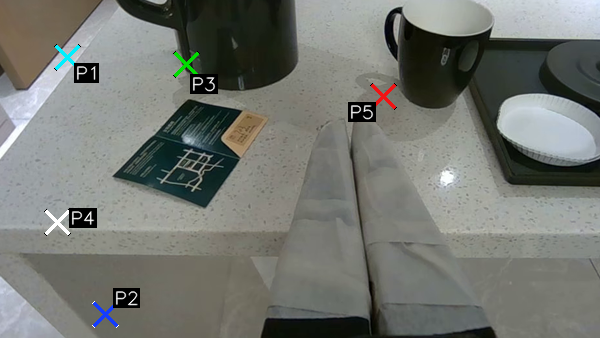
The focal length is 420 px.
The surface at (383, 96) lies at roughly 48.0 centimetres from the camera.
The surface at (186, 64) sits 49.1 centimetres from the camera.
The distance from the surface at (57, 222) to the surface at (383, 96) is 34.9 centimetres.
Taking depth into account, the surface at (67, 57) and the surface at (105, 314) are 201.4 centimetres apart.
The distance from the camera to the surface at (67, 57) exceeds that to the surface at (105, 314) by 161.1 centimetres.
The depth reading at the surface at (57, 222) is 36.4 centimetres.
